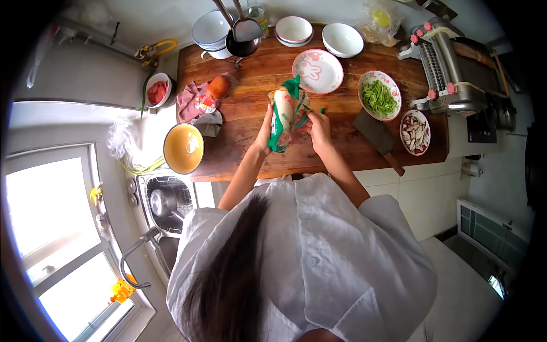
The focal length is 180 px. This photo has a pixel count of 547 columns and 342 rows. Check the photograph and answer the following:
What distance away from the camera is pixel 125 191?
68.4cm

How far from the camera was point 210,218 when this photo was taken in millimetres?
305

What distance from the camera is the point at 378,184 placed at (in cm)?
144.6

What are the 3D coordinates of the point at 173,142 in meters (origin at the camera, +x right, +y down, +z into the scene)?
(-0.352, -0.090, 0.549)

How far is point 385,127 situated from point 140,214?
1.208 meters

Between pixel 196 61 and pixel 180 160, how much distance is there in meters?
0.397

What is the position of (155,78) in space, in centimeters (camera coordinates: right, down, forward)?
(-49.1, -37.3, 54.7)

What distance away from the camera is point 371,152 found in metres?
0.541

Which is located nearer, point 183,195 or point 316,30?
point 316,30

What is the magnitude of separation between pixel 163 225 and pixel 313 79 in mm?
953

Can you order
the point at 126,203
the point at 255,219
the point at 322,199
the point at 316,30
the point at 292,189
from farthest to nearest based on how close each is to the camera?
the point at 126,203 > the point at 316,30 > the point at 292,189 > the point at 322,199 > the point at 255,219

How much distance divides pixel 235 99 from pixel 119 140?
58.4 centimetres

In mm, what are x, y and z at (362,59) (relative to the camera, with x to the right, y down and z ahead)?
(350, -416, 517)

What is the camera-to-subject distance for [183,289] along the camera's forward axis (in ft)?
0.509

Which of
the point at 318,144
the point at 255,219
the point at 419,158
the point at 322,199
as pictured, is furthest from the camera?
the point at 419,158

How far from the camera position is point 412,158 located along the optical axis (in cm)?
54.9

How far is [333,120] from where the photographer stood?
1.843ft

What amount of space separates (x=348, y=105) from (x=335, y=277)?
0.551 meters

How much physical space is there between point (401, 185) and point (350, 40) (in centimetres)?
144.9

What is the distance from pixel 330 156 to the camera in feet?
1.233

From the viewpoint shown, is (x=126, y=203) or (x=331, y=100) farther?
(x=126, y=203)

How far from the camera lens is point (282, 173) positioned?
1.945ft

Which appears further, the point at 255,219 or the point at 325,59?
the point at 325,59
